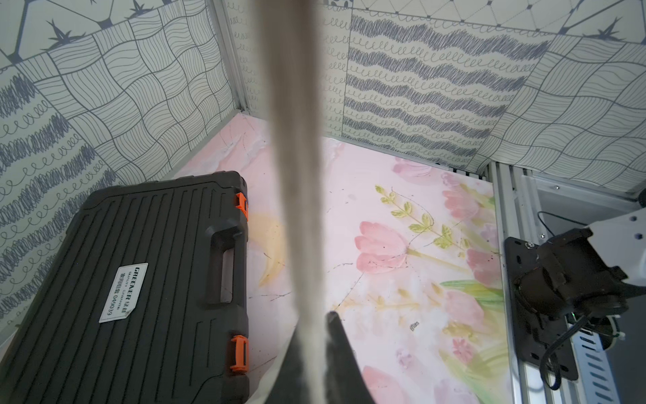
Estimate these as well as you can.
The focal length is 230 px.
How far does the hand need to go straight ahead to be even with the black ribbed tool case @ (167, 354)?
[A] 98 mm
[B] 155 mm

A

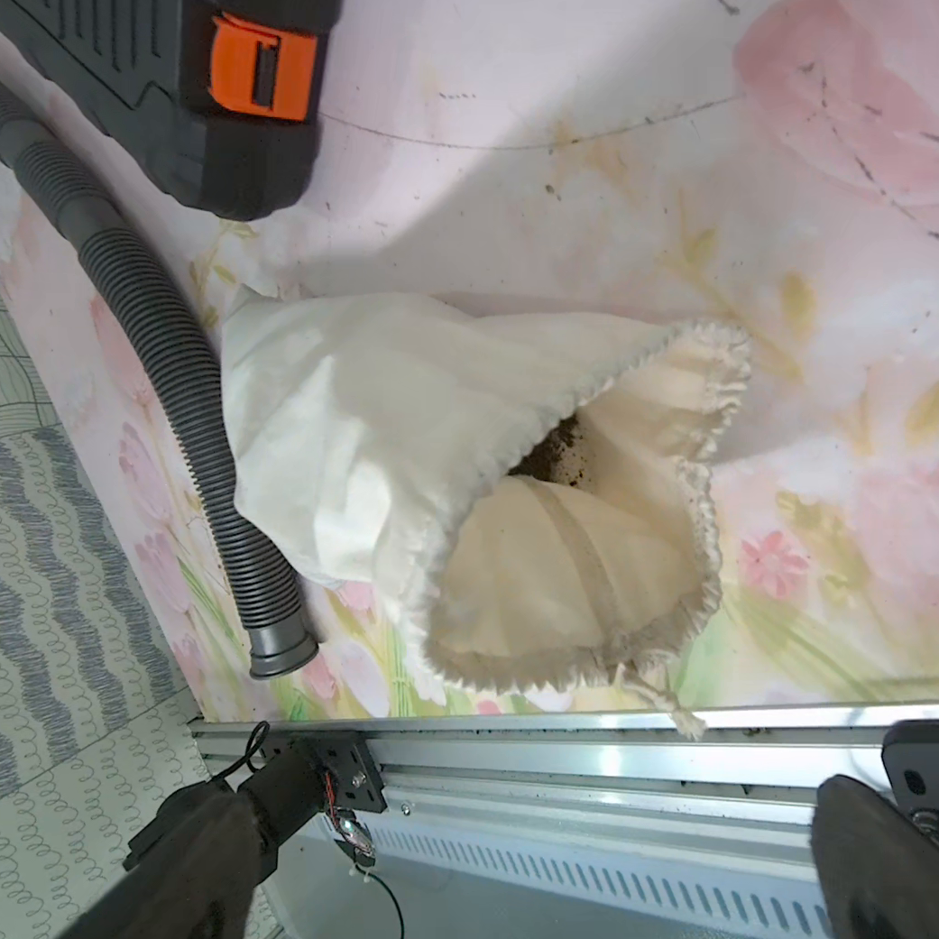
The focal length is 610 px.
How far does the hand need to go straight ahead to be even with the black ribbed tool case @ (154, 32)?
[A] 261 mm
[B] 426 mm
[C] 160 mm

A

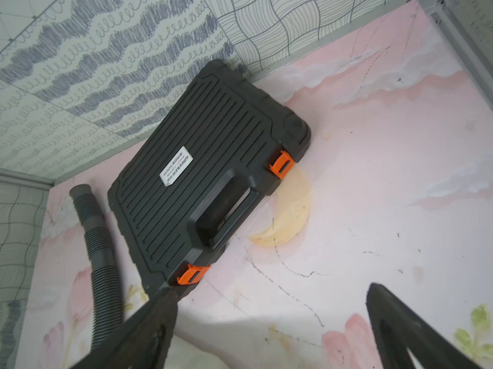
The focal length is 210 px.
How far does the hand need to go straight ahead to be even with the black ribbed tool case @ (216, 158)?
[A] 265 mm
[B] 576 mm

A

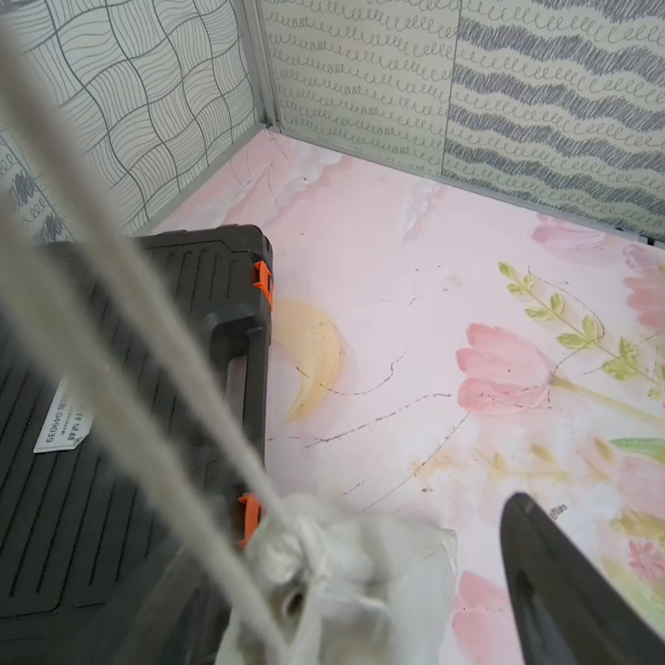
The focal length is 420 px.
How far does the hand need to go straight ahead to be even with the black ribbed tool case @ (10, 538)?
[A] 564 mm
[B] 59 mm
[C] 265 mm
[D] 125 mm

D

